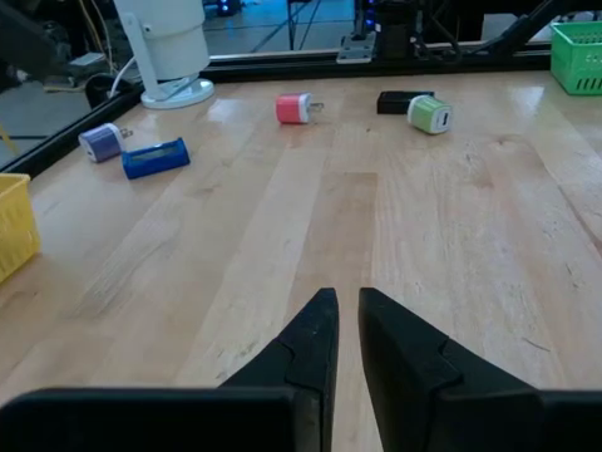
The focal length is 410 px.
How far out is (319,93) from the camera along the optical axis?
53.9 cm

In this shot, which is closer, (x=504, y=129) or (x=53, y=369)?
(x=53, y=369)

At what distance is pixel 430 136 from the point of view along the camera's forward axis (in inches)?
15.93

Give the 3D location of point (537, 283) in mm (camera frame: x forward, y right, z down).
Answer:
(234, 138, 33)

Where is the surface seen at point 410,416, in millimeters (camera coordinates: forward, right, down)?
(67, 18, 32)

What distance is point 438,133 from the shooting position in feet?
1.338

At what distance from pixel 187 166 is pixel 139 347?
22.0 cm

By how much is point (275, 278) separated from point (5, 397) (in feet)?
0.510

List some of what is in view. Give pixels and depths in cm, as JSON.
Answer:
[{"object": "white cup", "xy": [164, 45], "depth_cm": 51.4}]

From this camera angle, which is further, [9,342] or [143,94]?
[143,94]

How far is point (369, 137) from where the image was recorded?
0.417m

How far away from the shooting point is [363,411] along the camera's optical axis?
183mm

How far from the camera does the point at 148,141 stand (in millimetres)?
469

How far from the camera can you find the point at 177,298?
0.836 feet

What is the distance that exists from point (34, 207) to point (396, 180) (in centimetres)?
32.4

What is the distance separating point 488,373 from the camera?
6.1cm

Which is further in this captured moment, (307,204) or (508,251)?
(307,204)

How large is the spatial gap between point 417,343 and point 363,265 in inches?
7.50
